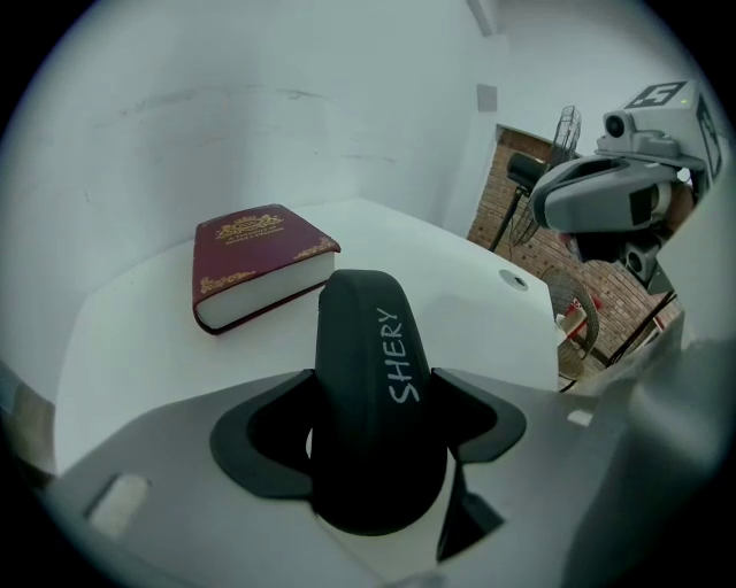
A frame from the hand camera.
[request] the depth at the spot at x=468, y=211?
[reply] 54.5in
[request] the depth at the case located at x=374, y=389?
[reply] 3.5in
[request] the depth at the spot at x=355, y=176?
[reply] 18.9in
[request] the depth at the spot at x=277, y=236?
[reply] 7.6in
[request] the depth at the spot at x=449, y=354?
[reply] 6.2in
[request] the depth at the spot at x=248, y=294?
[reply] 5.4in
